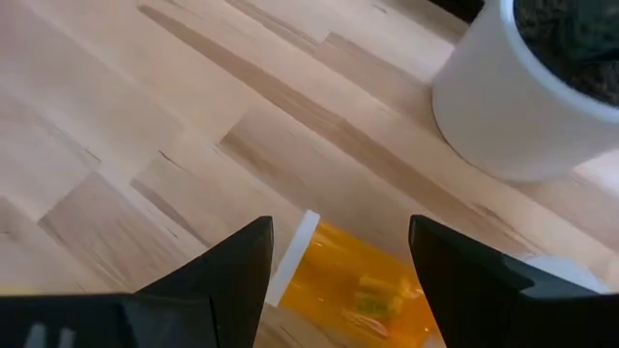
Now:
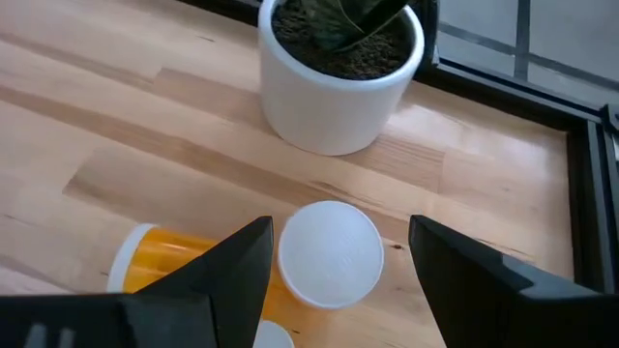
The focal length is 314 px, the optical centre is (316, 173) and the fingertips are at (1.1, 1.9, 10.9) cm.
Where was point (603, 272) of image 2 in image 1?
out of view
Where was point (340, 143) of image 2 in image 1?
[520, 168]
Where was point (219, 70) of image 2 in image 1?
[388, 46]
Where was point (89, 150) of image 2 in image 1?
[246, 106]
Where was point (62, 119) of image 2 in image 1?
[224, 66]
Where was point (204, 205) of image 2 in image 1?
[354, 199]
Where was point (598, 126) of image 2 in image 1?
out of view
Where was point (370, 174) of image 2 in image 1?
[543, 212]
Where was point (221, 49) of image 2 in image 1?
[394, 23]
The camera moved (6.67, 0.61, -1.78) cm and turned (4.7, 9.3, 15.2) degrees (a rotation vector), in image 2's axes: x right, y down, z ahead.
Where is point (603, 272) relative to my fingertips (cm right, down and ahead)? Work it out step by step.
Same point in image 1: out of view, so can't triangulate
Depth by eye: about 18.8 cm
Right of the camera: about 17.4 cm
Down from the camera: about 6.0 cm
Offset = (right, down, depth) - fingertips = (17.4, 6.0, 18.8) - (1.1, 1.9, 10.9) = (16.3, 4.1, 7.9) cm
If I closed now, would that point be between the fingertips? no
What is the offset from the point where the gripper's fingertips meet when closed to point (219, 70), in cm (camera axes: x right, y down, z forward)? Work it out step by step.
Same point in image 1: (388, 46)
Lens distortion: small
Without the rotation = (388, 46) rotated by (-4.7, -9.3, -15.2) degrees = (304, 69)
Shift in x = 304 - 219 = 85 px
Pixels from centre = 304 - 316 = -12 px
Depth = (focal length * move right - pixels from centre * move ahead) / shift = (314 * 6.67 - (-12) * (-1.78)) / 85 = (2094.38 - 21.36) / 85 = 2073.02 / 85 = 24.4 cm
Right of the camera = (x - centre x) * depth / focal length = (219 - 316) * 24.4 / 314 = -7.5 cm
Down from the camera = (y - centre y) * depth / focal length = (70 - 173) * 24.4 / 314 = -8.0 cm
Offset = (right, down, depth) - fingertips = (-7.5, -8.0, 24.4) - (1.1, 1.9, 10.9) = (-8.6, -9.9, 13.5) cm
If I closed now, would that point be between the fingertips? no
